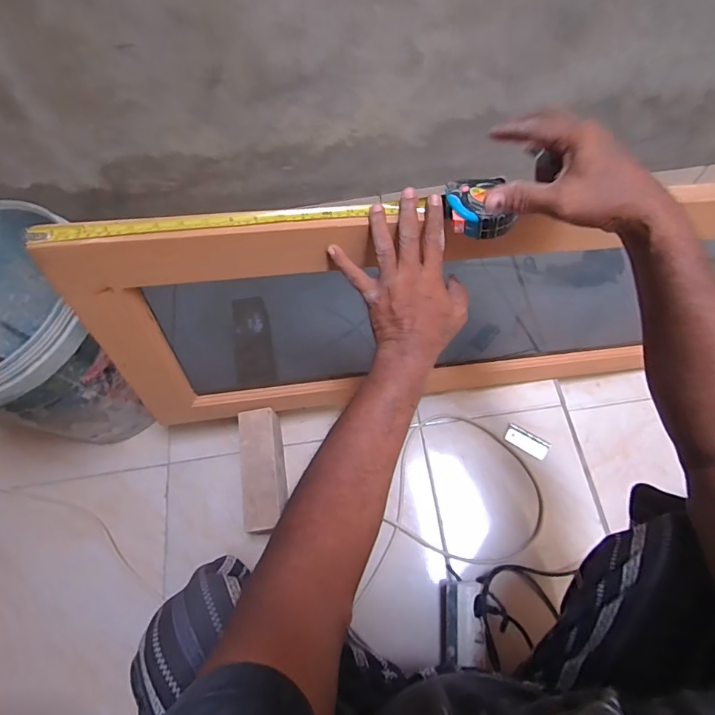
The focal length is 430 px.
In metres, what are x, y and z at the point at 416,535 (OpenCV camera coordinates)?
(0.105, 0.318, 0.775)

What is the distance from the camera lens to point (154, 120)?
0.730 metres

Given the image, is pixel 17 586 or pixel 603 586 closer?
pixel 603 586

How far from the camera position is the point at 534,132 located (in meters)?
0.394

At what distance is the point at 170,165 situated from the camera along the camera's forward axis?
0.822 meters

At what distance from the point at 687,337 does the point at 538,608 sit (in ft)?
1.842

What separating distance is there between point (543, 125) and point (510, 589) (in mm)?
713

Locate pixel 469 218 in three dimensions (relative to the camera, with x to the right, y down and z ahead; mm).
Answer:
(115, -142, 444)

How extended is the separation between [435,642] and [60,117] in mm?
1063

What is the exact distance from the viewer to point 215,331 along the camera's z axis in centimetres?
101.4

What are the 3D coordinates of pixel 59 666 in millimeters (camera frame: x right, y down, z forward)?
(-506, 525, 737)

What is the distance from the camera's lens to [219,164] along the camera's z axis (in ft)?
2.682

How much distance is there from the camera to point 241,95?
28.28 inches

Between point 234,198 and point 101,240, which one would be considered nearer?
point 101,240

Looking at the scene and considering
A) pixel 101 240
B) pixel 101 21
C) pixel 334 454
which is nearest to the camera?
pixel 334 454

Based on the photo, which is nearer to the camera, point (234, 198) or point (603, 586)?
point (603, 586)

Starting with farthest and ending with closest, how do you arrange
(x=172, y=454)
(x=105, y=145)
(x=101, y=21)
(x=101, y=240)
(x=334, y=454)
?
(x=172, y=454)
(x=105, y=145)
(x=101, y=21)
(x=101, y=240)
(x=334, y=454)

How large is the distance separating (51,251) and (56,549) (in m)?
0.649

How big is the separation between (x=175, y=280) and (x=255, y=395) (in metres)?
0.294

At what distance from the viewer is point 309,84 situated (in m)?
0.722

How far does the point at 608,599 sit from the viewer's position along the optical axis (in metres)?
0.413

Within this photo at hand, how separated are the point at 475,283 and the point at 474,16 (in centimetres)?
57.0

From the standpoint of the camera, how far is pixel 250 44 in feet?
2.131
